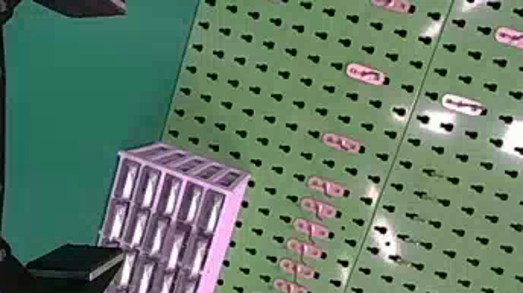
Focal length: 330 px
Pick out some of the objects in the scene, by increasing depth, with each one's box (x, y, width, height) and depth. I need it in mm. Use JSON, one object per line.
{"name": "pink pegboard hook", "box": [442, 94, 45, 21], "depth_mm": 654}
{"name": "pink pegboard hook", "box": [347, 64, 39, 21], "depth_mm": 670}
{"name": "pink pegboard hook", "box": [322, 134, 40, 19], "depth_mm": 694}
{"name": "pink pegboard hook", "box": [309, 176, 39, 21], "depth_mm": 702}
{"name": "pink pegboard hook", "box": [301, 197, 37, 22], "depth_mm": 709}
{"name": "pink pegboard hook", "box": [293, 219, 38, 19], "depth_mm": 717}
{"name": "pink pegboard hook", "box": [287, 238, 37, 22], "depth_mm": 723}
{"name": "pink pegboard hook", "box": [280, 258, 36, 21], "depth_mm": 733}

